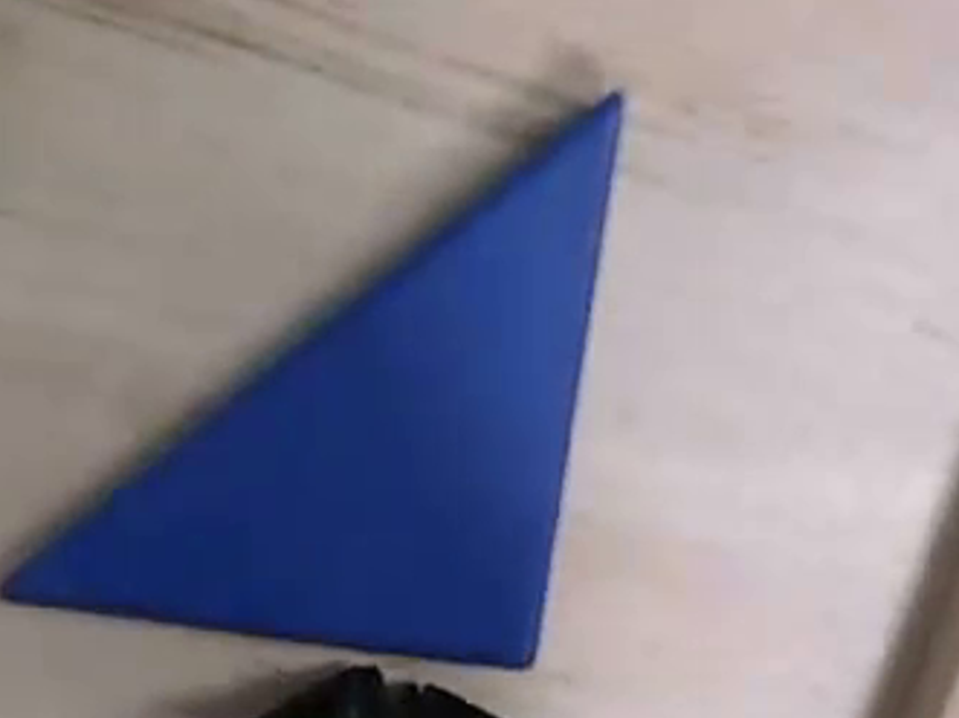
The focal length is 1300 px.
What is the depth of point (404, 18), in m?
0.104
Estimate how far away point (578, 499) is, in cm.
11.3
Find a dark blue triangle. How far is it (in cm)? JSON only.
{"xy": [366, 502], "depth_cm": 11.1}
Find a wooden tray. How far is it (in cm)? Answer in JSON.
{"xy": [120, 91], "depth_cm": 10.5}
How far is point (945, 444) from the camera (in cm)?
11.2
